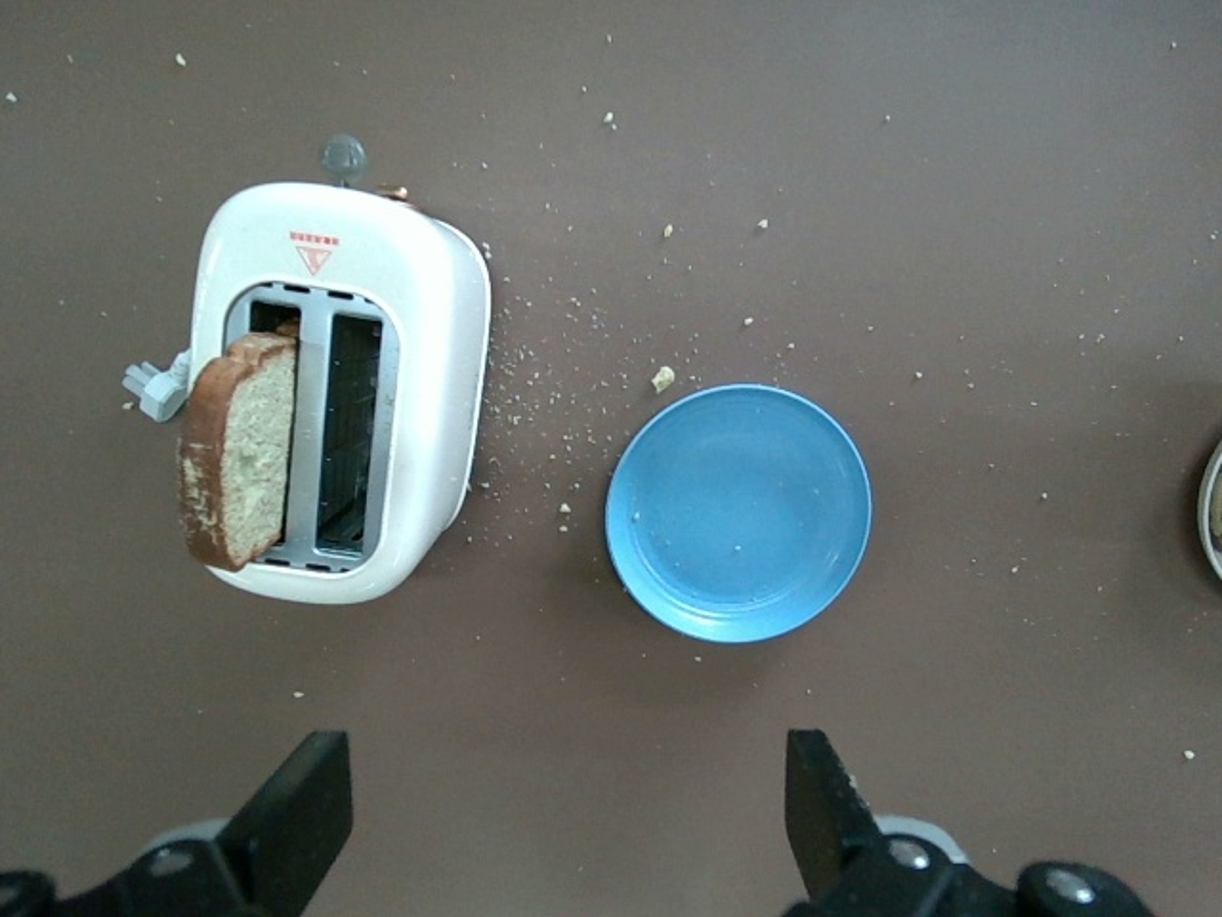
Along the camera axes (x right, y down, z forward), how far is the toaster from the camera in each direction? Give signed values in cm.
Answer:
[-11.6, -8.9, 36.9]
